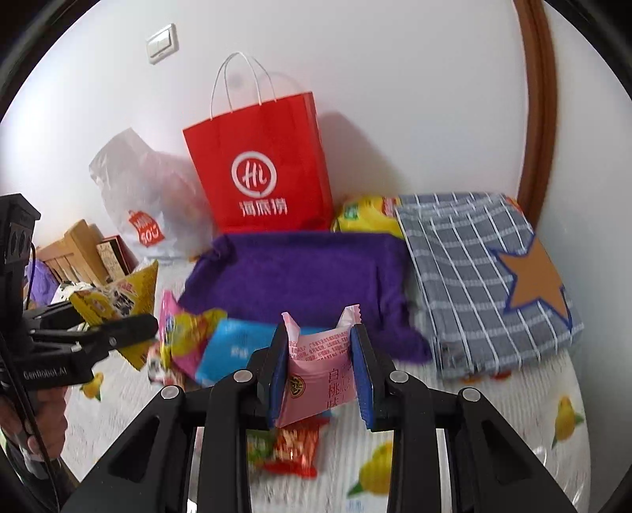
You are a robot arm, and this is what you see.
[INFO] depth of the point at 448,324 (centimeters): 24.6
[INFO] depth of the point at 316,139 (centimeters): 35.1
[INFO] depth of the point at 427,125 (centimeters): 38.4
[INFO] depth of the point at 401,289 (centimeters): 30.3
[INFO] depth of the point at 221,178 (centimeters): 38.9
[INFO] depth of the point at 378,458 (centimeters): 18.5
